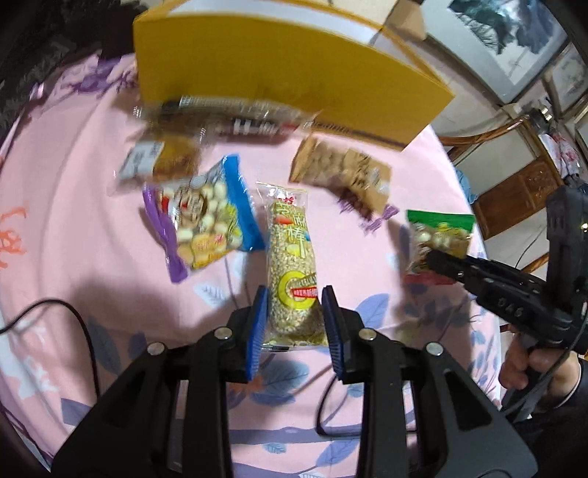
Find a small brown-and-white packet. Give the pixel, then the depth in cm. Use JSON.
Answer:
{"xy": [162, 160], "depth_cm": 14.5}

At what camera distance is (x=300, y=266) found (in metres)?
0.118

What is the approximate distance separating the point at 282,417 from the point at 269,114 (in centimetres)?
24.3

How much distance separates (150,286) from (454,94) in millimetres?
344

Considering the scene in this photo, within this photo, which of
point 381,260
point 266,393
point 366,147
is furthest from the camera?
point 366,147

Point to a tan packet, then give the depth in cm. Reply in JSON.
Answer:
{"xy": [342, 173], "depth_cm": 19.3}

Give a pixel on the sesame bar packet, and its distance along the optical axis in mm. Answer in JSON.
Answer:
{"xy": [294, 257], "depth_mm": 120}

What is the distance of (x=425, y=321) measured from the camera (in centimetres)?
18.9

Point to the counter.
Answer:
(74, 154)

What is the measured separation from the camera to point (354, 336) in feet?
0.256

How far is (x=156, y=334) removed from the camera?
125 mm

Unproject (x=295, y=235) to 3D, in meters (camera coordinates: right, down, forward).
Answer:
(0.001, 0.001, 0.130)

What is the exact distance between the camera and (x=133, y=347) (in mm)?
115

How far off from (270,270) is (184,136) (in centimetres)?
14.0

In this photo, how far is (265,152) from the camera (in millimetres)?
208

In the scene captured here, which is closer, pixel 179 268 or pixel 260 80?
pixel 179 268

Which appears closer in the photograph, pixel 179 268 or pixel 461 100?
pixel 179 268

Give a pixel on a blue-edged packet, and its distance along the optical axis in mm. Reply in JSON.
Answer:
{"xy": [206, 217], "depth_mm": 142}

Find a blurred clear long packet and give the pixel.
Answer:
[224,118]

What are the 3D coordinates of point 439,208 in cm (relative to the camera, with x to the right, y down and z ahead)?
(19.7, -3.5, 25.9)

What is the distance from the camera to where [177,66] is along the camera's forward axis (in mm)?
133

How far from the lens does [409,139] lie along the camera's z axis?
250 mm

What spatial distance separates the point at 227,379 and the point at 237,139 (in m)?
0.204
